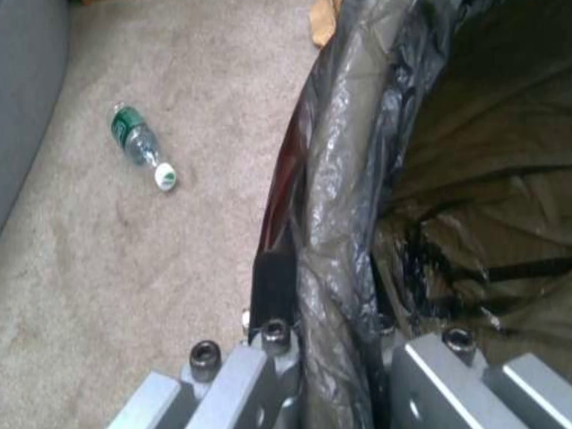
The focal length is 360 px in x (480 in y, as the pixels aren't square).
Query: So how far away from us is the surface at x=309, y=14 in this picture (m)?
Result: ~0.893 m
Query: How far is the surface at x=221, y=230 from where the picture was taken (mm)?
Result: ~593 mm
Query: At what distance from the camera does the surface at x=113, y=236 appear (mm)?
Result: ~632 mm
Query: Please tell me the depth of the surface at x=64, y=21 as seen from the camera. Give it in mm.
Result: ~893 mm
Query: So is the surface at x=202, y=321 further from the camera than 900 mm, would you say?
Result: no
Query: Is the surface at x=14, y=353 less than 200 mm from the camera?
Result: no
